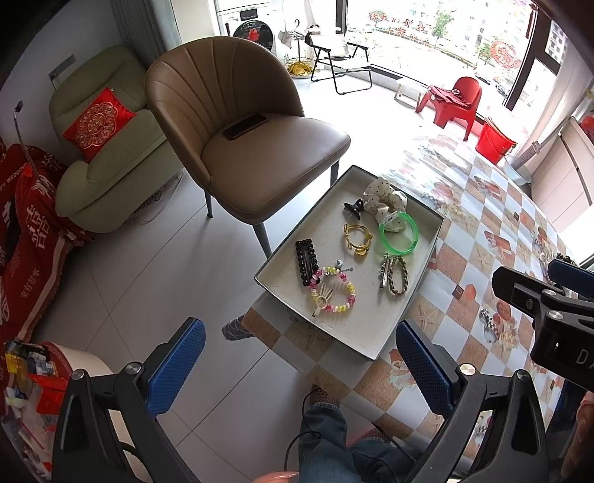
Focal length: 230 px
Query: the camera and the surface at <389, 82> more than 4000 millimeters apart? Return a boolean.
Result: false
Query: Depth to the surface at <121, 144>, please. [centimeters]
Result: 79.6 centimeters
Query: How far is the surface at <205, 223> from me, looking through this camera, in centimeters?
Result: 110.8 centimeters
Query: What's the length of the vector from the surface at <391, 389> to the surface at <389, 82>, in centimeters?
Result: 249.9 centimeters
